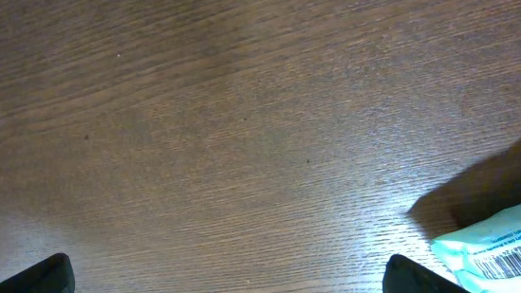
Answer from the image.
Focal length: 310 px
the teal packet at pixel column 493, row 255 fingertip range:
150 millimeters
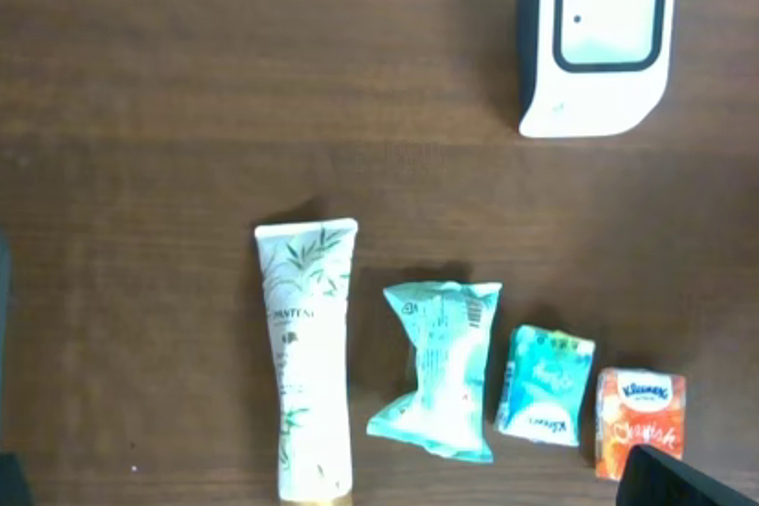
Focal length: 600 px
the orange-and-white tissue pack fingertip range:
385 millimeters
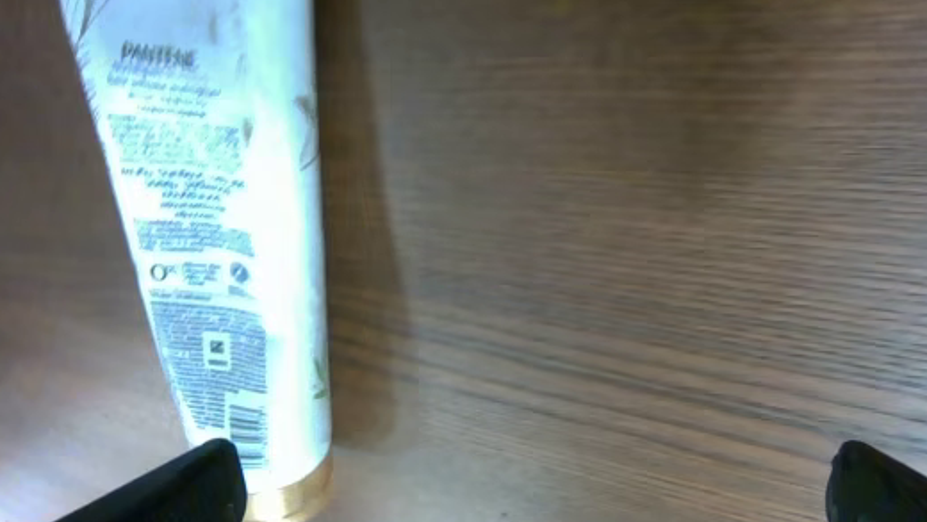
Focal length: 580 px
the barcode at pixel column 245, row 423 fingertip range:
142 millimeters
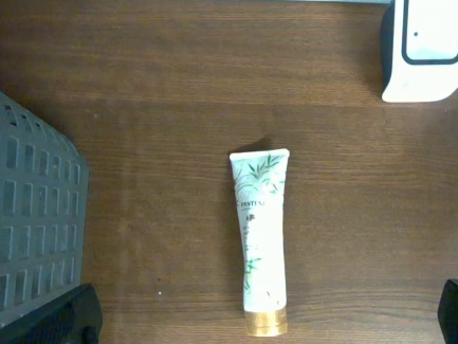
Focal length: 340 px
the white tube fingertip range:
296 millimeters
